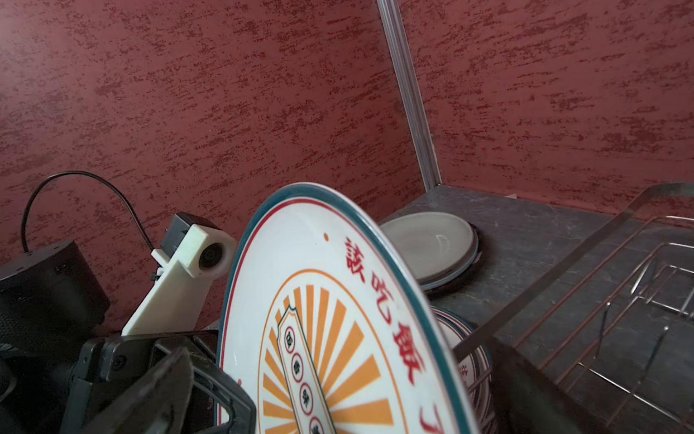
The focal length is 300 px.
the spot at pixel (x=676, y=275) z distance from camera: 37.5 centimetres.
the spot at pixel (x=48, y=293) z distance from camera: 21.5 centimetres.
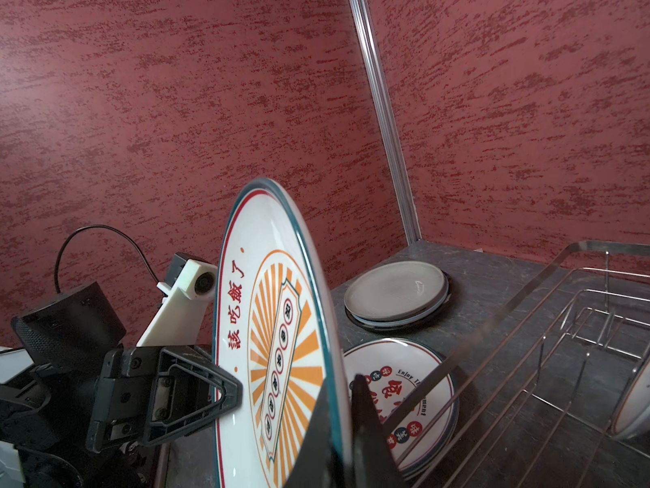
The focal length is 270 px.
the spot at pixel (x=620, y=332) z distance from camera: 34.0 centimetres.
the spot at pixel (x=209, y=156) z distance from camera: 63.7 centimetres.
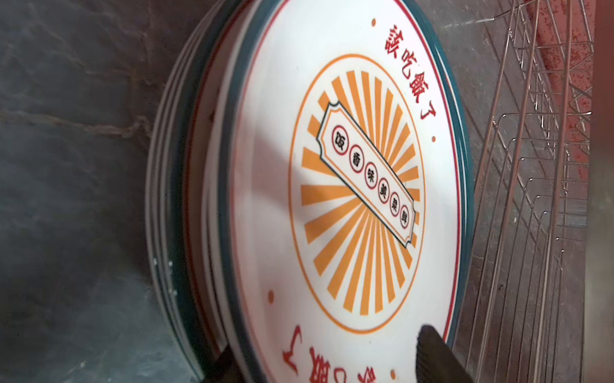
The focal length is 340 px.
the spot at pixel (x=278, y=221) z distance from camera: 11.9 centimetres.
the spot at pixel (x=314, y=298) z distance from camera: 13.3 centimetres.
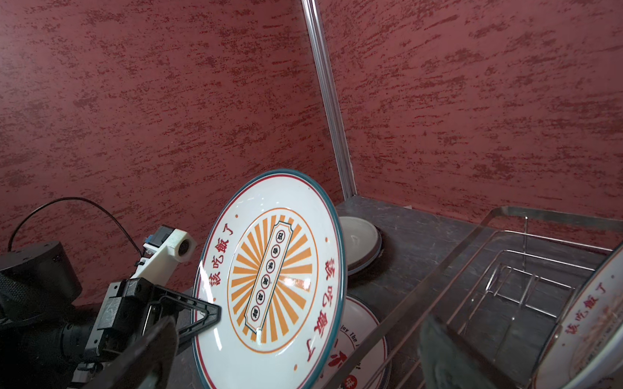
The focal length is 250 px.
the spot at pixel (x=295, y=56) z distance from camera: 73.0 centimetres.
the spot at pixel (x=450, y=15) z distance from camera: 46.3 centimetres.
